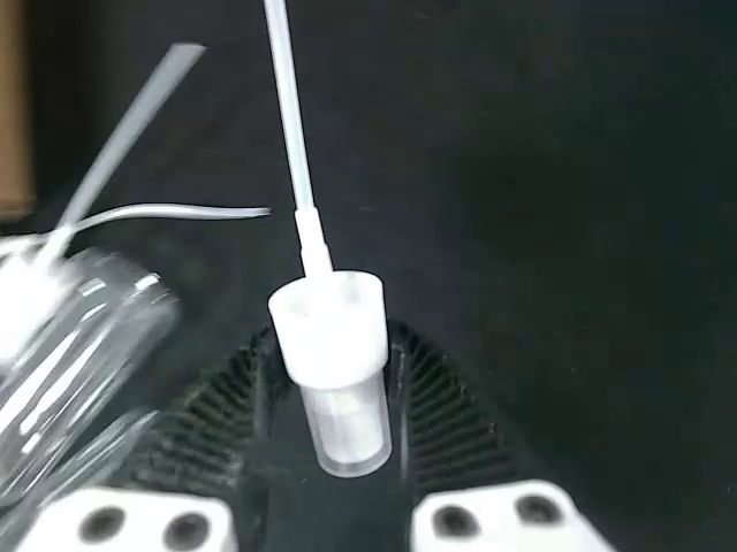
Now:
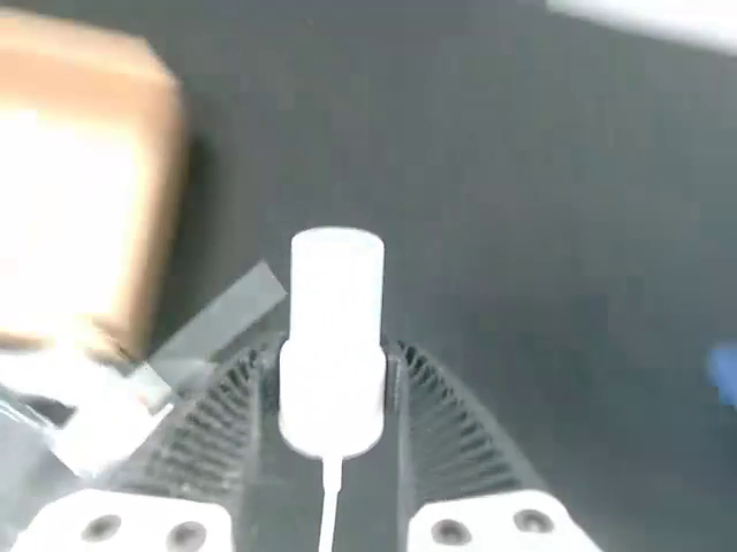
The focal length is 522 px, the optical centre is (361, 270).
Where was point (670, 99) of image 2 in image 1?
out of view
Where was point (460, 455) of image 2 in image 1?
on the gripper
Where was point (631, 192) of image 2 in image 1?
out of view
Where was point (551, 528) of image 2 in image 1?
on the gripper
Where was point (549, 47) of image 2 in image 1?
out of view
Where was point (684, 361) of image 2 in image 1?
out of view
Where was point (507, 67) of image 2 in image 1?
out of view
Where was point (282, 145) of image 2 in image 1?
out of view
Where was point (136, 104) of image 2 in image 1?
out of view
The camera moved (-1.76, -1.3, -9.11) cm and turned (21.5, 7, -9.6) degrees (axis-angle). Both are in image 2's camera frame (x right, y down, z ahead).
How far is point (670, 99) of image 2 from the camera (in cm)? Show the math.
In image 1: out of view, so can't triangulate
Depth by eye ≈ 38.6 cm
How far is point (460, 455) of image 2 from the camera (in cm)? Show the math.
In image 1: it moves with the camera, so can't triangulate
Depth by eye ≈ 9.1 cm
